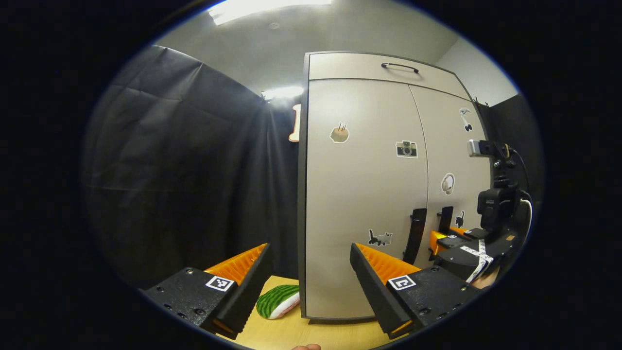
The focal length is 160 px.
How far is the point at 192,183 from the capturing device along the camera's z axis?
0.467 metres

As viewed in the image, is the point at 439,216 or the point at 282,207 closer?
the point at 439,216

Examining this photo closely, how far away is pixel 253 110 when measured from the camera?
2.910ft

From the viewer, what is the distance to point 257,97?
0.902m

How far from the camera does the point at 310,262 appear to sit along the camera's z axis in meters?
0.286

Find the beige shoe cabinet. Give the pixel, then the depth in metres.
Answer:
(365, 195), 0.276 metres

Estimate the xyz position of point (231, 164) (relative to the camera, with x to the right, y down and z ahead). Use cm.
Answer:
(-41.6, -7.5, 73.5)

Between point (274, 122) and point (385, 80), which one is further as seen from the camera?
point (274, 122)

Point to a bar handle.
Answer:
(399, 66)

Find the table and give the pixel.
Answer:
(301, 333)

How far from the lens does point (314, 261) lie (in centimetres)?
28.5

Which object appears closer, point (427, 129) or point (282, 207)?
point (427, 129)

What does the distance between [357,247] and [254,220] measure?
947 millimetres

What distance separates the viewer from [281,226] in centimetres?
103.1

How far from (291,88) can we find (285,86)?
0.070m

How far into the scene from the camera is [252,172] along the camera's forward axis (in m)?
0.971

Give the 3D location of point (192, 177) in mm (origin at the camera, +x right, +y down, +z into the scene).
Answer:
(-453, 0, 469)

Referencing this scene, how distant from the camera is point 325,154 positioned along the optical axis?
11.42 inches

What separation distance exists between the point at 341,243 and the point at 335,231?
3.2cm

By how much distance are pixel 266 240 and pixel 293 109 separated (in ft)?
3.632
